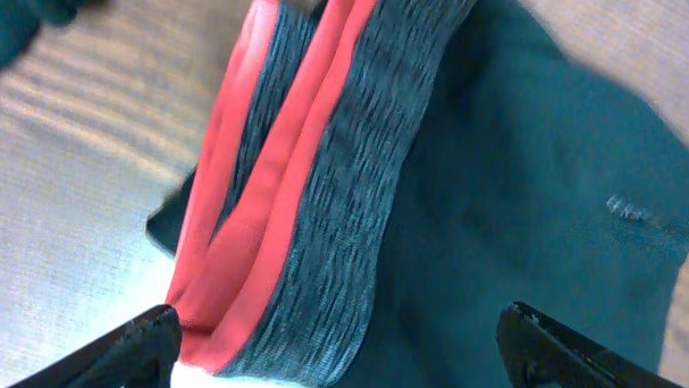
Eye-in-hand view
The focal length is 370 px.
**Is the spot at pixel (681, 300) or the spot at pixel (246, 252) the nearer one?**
spot at pixel (246, 252)

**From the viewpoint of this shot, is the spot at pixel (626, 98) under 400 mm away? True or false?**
true

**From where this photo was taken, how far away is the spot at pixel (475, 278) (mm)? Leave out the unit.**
207

